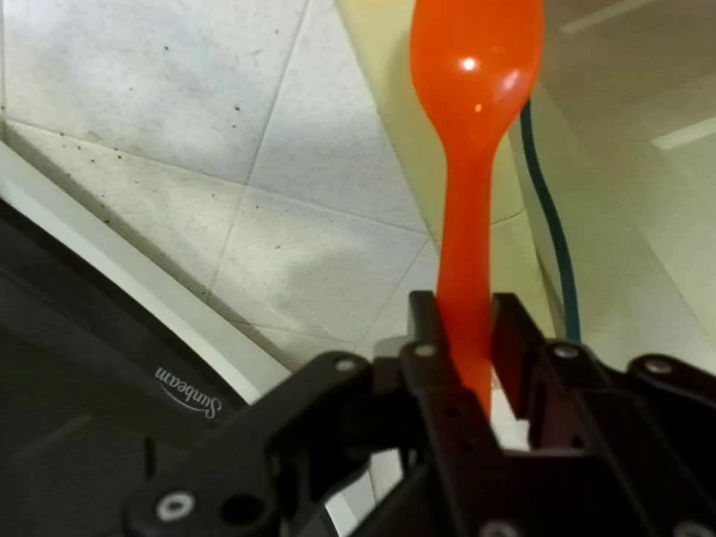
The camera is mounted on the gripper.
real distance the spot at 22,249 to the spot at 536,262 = 27.6 centimeters
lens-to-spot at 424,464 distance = 9.1 centimeters
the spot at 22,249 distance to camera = 22.4 centimeters
